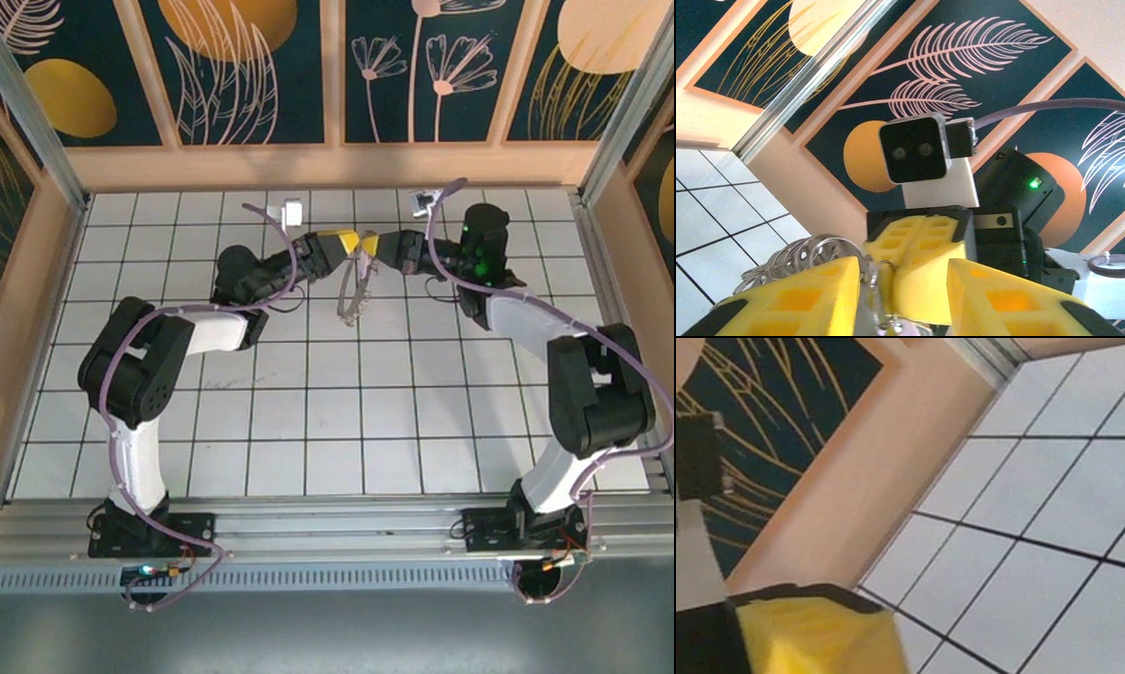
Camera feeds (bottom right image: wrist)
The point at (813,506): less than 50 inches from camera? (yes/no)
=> yes
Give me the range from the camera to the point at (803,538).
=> 30.4 inches
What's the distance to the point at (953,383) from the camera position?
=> 32.6 inches
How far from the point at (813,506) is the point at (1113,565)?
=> 15.2 inches
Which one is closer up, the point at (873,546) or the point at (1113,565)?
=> the point at (1113,565)
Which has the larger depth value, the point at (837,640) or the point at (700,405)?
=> the point at (700,405)
